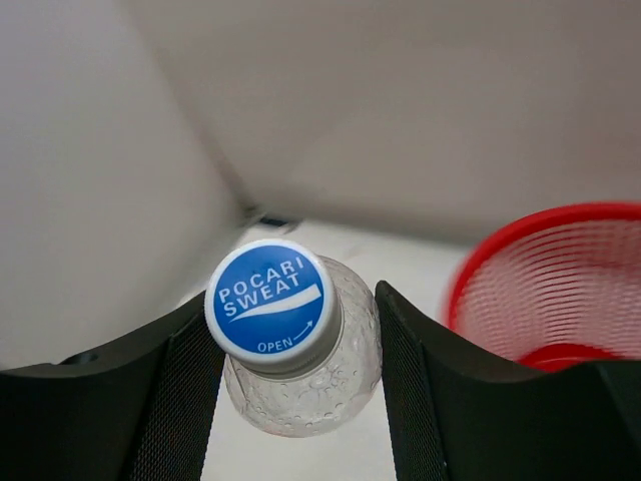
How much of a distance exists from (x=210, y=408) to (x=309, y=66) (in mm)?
518

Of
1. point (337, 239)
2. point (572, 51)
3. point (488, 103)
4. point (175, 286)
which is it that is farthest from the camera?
point (175, 286)

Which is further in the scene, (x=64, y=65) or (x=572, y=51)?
(x=64, y=65)

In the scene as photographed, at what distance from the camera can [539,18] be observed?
36.9 cm

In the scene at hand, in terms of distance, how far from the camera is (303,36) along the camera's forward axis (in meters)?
0.510

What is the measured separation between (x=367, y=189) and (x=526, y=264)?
1.109ft

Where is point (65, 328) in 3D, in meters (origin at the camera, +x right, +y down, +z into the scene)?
(-0.442, 0.141, 0.672)

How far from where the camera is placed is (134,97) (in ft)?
2.270

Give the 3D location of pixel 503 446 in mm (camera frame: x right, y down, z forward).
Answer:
(24, 26, 50)

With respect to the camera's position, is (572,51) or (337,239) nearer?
(572,51)

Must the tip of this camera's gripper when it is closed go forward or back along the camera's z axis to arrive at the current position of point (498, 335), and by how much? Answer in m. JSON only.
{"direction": "forward", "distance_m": 0.267}

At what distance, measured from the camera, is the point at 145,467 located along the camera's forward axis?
0.079 meters

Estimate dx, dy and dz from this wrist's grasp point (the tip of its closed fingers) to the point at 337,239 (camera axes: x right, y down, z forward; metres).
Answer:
(0.037, -0.029, 0.595)

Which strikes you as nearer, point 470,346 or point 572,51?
point 470,346

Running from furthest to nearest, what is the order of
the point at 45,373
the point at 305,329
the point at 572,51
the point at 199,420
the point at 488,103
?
the point at 488,103
the point at 572,51
the point at 199,420
the point at 305,329
the point at 45,373

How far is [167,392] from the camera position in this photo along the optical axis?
8.6 cm

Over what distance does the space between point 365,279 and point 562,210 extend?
34.6 cm

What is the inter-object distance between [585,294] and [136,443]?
0.467m

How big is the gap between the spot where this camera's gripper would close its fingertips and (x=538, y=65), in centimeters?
39.7

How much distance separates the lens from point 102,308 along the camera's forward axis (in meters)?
0.720

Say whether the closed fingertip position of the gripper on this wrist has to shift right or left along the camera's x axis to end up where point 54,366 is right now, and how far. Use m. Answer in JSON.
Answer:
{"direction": "left", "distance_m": 0.042}

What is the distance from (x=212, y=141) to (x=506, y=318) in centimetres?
64.7

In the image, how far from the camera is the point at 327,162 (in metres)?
0.679

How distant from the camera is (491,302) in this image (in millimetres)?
391

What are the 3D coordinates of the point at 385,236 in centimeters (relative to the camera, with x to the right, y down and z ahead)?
(11.6, -1.7, 70.8)

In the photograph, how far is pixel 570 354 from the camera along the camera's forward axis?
17.81 inches

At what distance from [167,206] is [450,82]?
0.580m
